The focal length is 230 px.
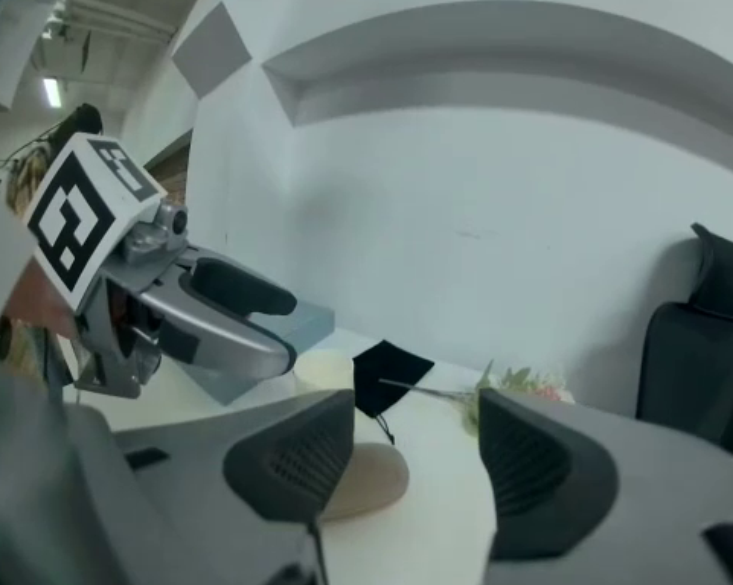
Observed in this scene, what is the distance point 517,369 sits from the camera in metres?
0.45

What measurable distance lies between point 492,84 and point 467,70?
72mm

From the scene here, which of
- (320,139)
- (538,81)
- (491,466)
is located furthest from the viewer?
(320,139)

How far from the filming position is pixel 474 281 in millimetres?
462

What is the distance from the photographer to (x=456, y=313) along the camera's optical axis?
0.50m

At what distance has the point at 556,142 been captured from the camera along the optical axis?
302mm

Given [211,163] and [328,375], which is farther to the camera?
[211,163]

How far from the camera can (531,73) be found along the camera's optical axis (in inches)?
11.04

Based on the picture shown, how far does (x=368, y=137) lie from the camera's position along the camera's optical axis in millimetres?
514

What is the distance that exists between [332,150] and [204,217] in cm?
38.0

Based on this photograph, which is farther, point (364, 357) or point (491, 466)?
point (364, 357)

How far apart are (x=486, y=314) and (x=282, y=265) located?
0.64 m

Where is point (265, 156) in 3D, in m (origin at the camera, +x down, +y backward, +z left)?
(-0.391, -0.601, 0.309)

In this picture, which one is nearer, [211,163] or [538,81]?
[538,81]

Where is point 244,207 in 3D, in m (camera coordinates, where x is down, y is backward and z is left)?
(-0.230, -0.604, 0.350)

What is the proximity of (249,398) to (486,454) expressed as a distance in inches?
14.97

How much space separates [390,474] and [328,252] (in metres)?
0.55

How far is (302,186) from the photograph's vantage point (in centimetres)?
65.6

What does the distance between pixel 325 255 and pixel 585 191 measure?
25.89 inches

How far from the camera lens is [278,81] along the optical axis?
0.53m

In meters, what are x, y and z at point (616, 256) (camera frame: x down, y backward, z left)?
(-0.063, -0.291, -0.490)

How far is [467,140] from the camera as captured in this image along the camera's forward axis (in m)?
0.40

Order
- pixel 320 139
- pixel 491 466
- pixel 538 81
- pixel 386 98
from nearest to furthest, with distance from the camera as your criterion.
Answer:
pixel 491 466 → pixel 538 81 → pixel 386 98 → pixel 320 139
